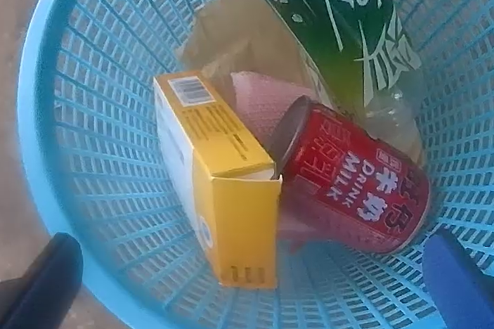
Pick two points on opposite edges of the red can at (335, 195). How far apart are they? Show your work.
Actual size: about 6.0 cm
Edges: (314, 230), (372, 138)
Apparent size = sqrt((372 - 314)^2 + (230 - 138)^2) = 109 px
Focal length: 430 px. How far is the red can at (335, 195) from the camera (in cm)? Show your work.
Depth = focal length * actual size / apparent size = 430 * 6.0 / 109 = 23.7 cm
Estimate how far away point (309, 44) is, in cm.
21.9
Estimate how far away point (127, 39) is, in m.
0.24
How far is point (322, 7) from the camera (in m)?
0.20
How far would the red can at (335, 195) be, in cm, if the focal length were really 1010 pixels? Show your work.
Depth = focal length * actual size / apparent size = 1010 * 6.0 / 109 = 55.6 cm
